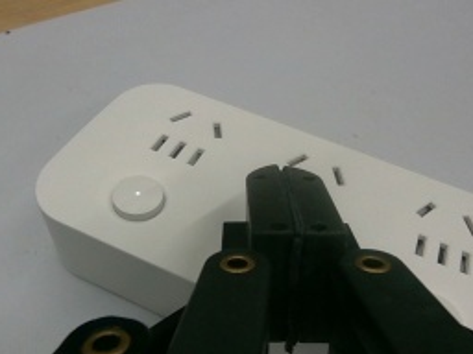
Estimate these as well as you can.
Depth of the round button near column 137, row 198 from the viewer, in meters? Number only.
0.115

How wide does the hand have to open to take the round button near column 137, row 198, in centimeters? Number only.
1.4

